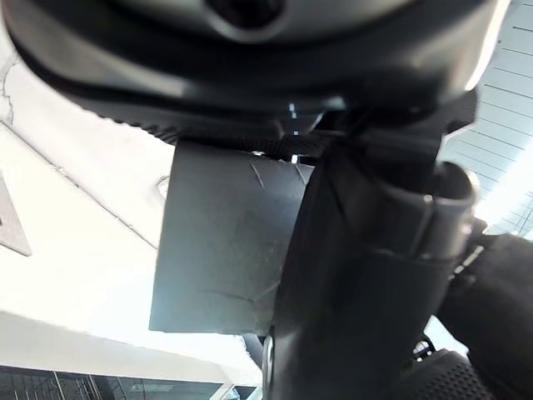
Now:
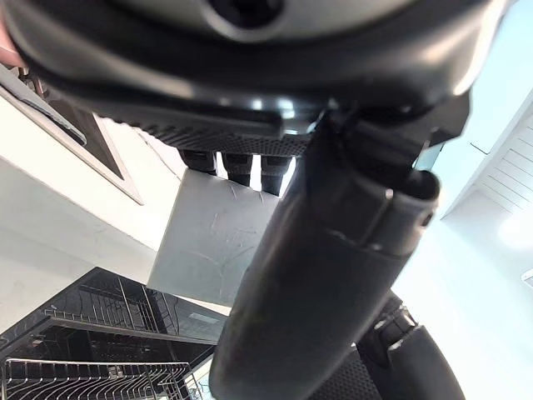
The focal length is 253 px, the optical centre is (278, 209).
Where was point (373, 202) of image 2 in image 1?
on the gripper
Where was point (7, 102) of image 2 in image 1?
out of view
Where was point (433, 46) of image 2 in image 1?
on the gripper
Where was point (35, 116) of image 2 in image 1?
out of view
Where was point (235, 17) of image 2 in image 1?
on the gripper
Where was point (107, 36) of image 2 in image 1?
on the gripper
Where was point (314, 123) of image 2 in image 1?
on the gripper
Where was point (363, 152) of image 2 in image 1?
on the gripper
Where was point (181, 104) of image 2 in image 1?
on the gripper
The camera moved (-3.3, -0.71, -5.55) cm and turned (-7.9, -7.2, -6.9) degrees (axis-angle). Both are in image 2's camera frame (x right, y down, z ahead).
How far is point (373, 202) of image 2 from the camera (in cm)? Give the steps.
Match in image 1: it moves with the camera, so can't triangulate
Depth by eye ≈ 4.7 cm
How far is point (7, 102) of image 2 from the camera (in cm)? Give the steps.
Match in image 1: out of view, so can't triangulate
Depth by eye ≈ 18.6 cm
